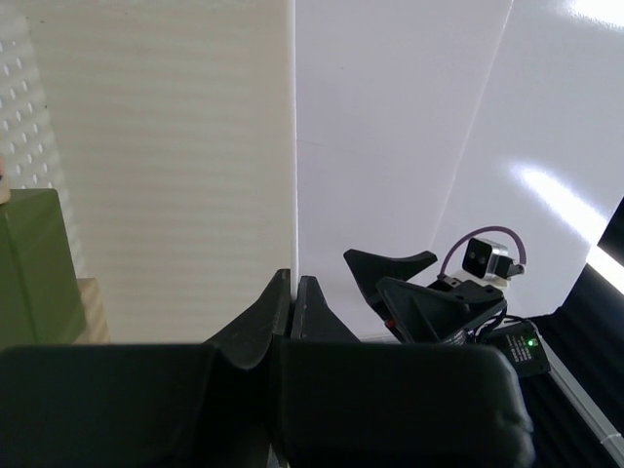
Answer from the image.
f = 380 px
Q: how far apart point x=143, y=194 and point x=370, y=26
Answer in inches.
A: About 18.3 inches apart.
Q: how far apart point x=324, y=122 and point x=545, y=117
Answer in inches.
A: About 15.9 inches apart.
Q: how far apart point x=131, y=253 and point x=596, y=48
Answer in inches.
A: About 30.1 inches apart.
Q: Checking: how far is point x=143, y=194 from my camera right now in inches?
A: That's 7.7 inches.
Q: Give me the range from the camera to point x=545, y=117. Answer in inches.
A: 26.5 inches, roughly.
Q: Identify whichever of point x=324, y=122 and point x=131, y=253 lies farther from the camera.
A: Point x=324, y=122 is further away.
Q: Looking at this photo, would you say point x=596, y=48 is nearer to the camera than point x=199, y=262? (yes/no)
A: no
